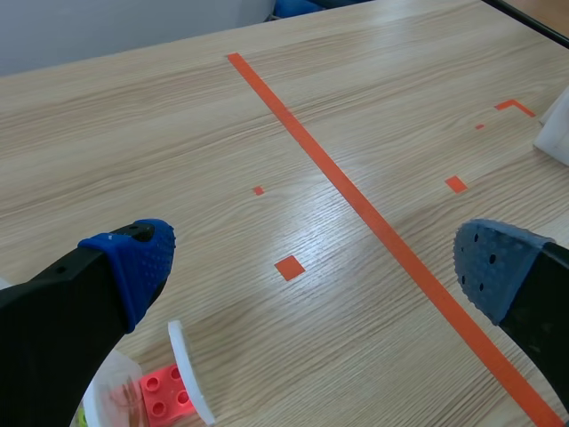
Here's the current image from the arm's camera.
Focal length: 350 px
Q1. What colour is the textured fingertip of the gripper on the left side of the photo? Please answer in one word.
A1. Blue

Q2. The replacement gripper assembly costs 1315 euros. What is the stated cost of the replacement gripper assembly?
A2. 1315 euros

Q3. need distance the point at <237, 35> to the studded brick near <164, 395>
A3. 48.9 cm

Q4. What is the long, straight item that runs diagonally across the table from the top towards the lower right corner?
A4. A strip of tape

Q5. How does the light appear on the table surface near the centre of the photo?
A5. As a bright, glossy reflection

